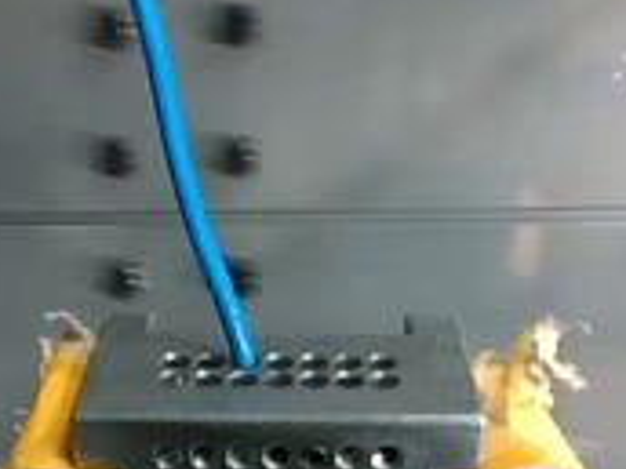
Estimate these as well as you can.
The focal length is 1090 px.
- What's the distance from my viewpoint to the point at [121, 23]? In inches, please.
= 10.4
- Is the point at [242, 38] further back in the scene than the point at [369, 427]?
= Yes.
- i need the depth for the point at [300, 267]
In inches, please.
= 10.5
- What's the camera's distance to the point at [402, 52]? In inches, please.
= 10.1
- What's the z-distance of the point at [500, 45] from the camera? In inches, please.
= 9.9
- For this image, is the point at [602, 383] less than 20 inches away from the camera?
= Yes.
